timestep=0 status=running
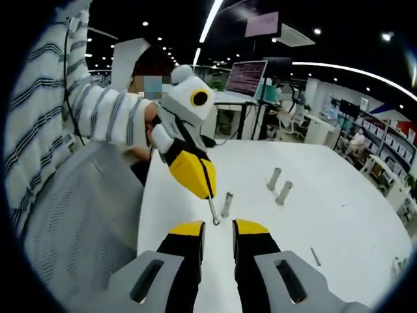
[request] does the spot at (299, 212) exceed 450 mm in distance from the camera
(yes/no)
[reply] No.
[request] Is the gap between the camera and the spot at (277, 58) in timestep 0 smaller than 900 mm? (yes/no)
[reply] No.
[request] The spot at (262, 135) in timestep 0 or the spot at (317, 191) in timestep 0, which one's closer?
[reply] spot at (317, 191) in timestep 0
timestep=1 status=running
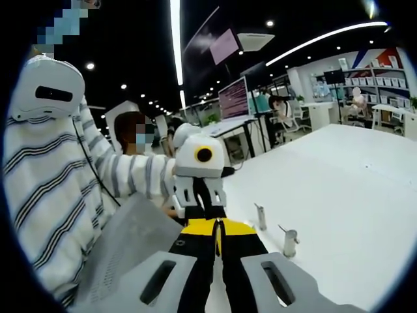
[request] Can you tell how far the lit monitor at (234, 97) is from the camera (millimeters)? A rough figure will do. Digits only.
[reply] 805
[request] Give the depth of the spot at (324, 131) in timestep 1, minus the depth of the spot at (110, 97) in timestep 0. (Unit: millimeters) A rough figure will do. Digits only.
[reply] 525
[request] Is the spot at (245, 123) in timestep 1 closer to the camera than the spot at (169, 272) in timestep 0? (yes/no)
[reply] No.
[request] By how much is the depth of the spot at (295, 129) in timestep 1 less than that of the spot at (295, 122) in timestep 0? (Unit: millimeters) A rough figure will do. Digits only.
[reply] 964
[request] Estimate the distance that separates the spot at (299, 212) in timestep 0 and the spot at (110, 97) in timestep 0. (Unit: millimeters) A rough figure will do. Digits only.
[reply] 496
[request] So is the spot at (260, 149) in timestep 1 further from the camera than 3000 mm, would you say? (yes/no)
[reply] No.
